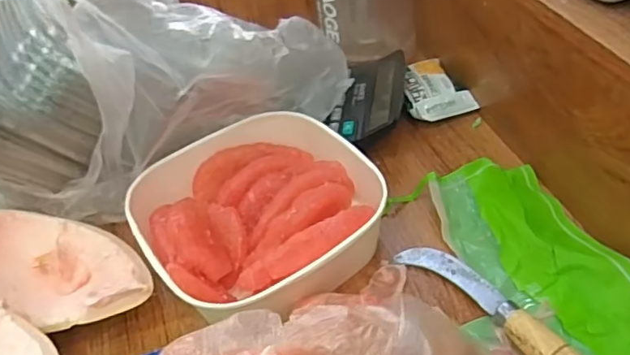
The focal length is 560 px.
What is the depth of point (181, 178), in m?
0.399
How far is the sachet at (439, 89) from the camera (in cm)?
54.1
